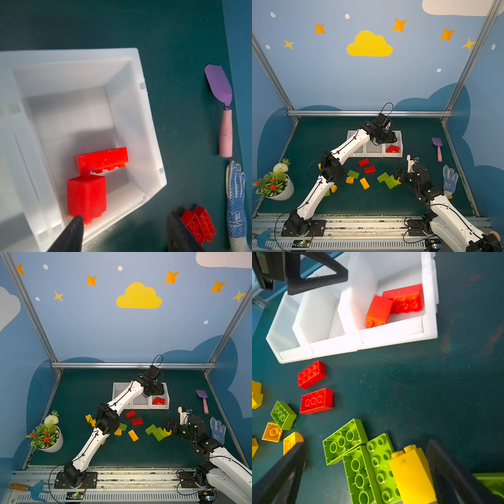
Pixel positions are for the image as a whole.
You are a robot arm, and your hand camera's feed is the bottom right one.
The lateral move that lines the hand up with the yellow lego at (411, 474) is 5.0cm right.
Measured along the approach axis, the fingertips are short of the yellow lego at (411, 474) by 1.6cm.
